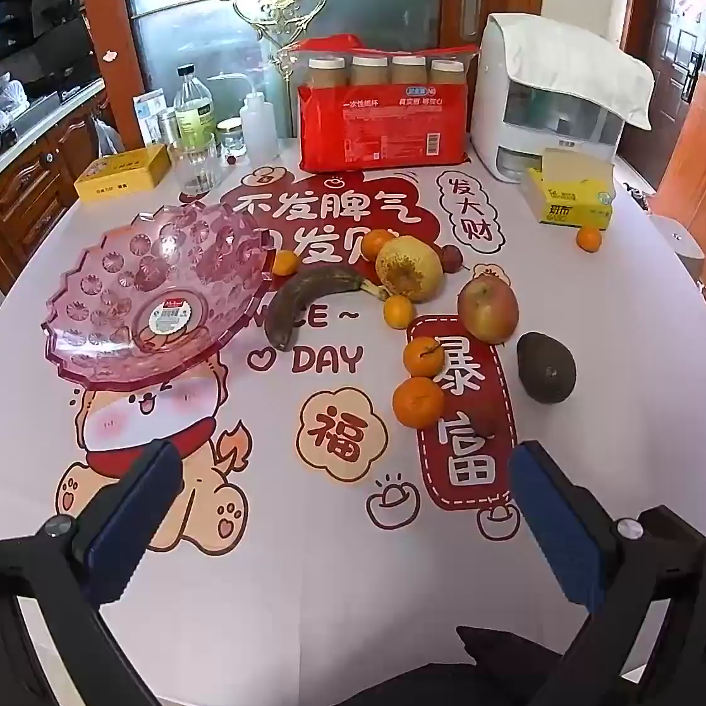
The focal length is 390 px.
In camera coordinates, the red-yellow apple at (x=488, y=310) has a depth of 0.361 meters.
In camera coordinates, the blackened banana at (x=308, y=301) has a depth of 0.430 meters.
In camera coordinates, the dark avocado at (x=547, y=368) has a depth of 0.323 meters.
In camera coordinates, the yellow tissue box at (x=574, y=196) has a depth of 0.491 meters.
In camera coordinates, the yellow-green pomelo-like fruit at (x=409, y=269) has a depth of 0.392 meters.
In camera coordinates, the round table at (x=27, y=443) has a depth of 0.326 meters.
